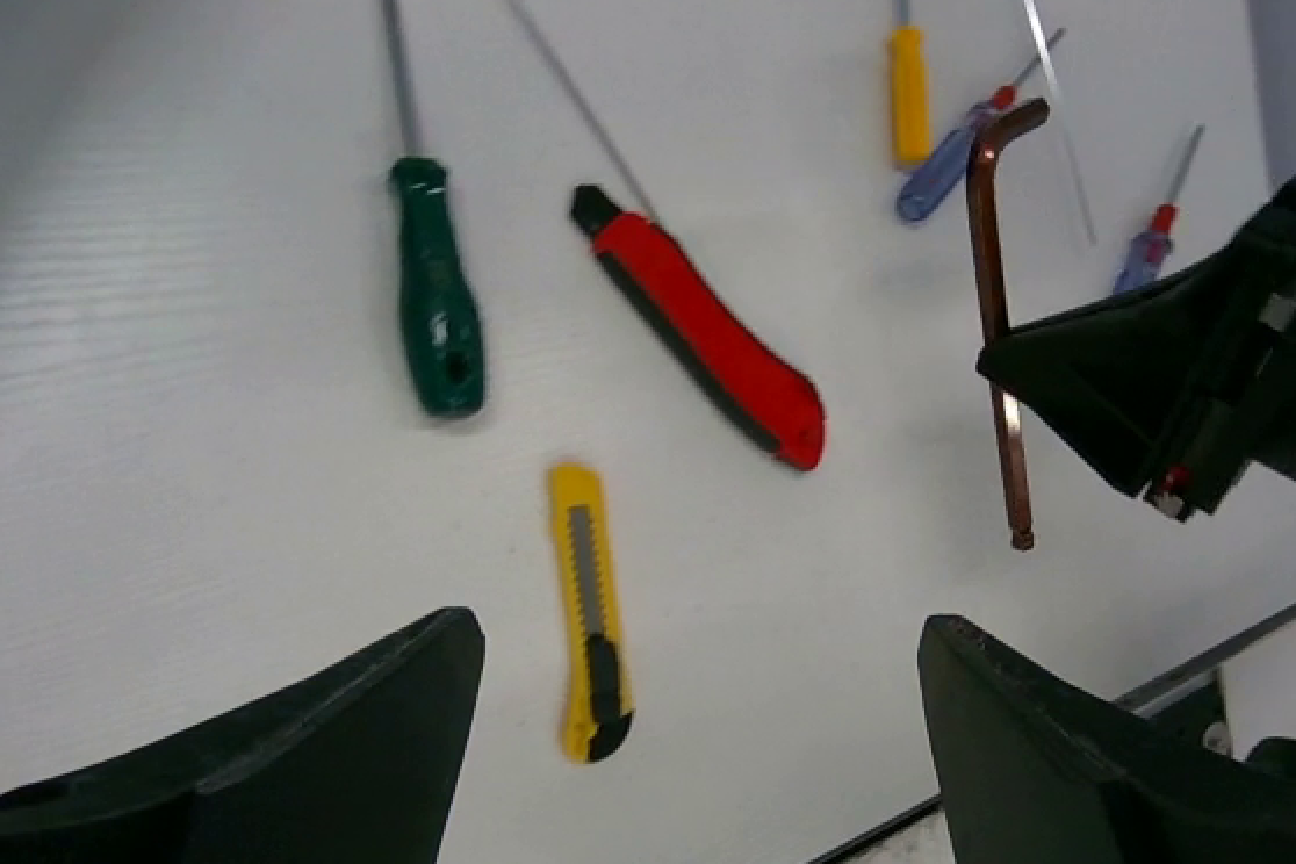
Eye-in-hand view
Which of the green screwdriver @ column 435, row 317 or the yellow knife @ column 588, row 612 leaves more empty space between itself and the top of the image?
=> the yellow knife
Which direction, right or left in the image, do you nudge the red knife @ column 709, row 356 to move it nearer the green screwdriver @ column 435, row 317?
=> left
If each object's y is its pixel distance from the top edge of the image, which is nearer zero, the yellow knife @ column 588, row 612 or the held hex key @ column 992, row 272?
=> the held hex key
If a finger tracing straight across the picture must touch the held hex key @ column 992, row 272 before the red knife @ column 709, row 356, does it start from the left or right?
=> right
In image pixels, stepping by dx = x of the held hex key @ column 992, row 272 minus x of the yellow knife @ column 588, row 612 moves you which way, right or left?
=> right
